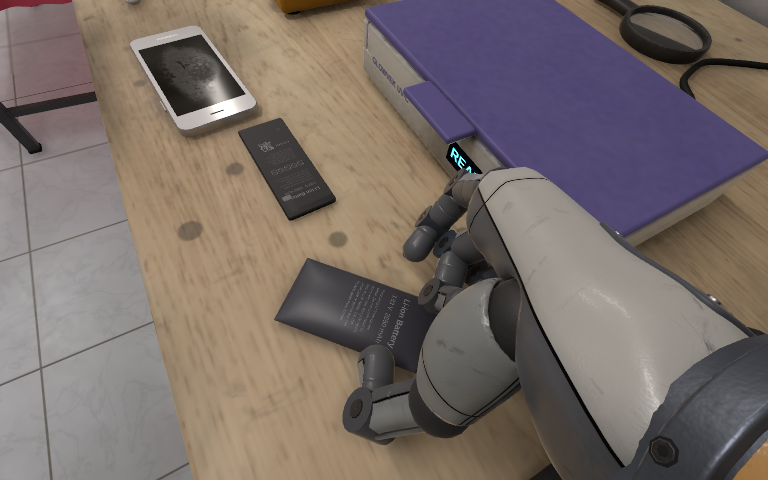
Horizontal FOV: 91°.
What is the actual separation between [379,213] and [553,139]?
10.9 cm

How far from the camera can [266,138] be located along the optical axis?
265 mm

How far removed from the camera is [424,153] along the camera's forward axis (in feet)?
0.899

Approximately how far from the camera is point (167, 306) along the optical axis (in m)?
0.199

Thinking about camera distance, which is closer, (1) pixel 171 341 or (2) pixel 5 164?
(1) pixel 171 341

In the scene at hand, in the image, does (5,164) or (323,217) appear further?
(5,164)

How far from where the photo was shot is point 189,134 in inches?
10.28

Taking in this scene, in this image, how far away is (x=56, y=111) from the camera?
59.41 inches

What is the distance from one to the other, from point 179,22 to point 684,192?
40.5 cm

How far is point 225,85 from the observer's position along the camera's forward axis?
0.938ft

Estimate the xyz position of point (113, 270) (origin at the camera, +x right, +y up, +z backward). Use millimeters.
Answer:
(-833, -94, -1167)

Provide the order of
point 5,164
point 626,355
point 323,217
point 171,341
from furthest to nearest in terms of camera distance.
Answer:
point 5,164 > point 323,217 > point 171,341 > point 626,355

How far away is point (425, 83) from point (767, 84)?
362 millimetres

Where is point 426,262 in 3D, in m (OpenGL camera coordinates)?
(0.025, -0.013, -0.226)

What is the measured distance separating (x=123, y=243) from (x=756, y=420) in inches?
57.77

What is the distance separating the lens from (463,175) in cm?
17.9

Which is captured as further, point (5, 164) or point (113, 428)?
point (5, 164)

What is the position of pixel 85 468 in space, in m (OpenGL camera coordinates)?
(-0.705, -0.540, -0.895)

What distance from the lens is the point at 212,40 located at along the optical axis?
1.077 ft

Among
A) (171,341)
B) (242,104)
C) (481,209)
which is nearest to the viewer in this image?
(481,209)

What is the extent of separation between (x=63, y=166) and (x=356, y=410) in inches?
67.21

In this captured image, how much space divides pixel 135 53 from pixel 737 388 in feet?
1.264

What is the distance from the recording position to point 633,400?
0.063 meters
